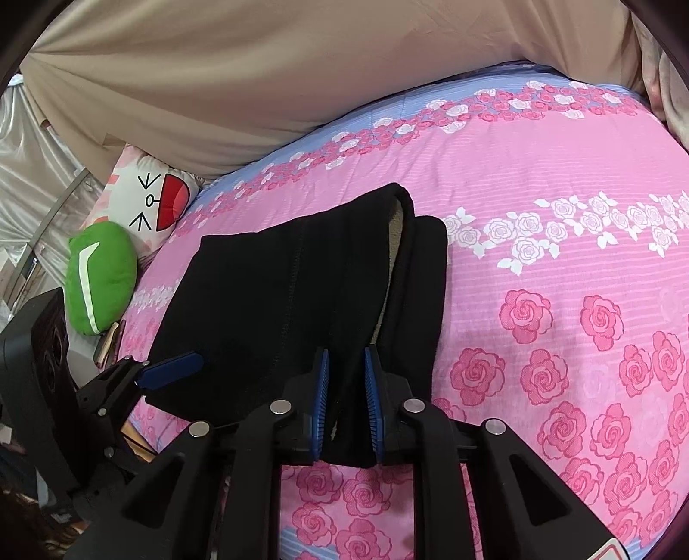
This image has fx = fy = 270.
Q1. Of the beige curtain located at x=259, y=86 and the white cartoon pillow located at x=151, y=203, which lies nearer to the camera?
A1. the beige curtain

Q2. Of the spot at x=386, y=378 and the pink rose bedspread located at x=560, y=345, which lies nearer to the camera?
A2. the spot at x=386, y=378

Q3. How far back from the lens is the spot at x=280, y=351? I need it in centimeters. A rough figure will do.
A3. 16 centimeters

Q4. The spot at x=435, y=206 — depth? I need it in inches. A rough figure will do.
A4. 9 inches

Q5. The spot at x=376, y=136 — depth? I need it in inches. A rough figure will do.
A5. 15 inches

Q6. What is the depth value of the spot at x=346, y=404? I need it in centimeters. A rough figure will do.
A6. 12 centimeters

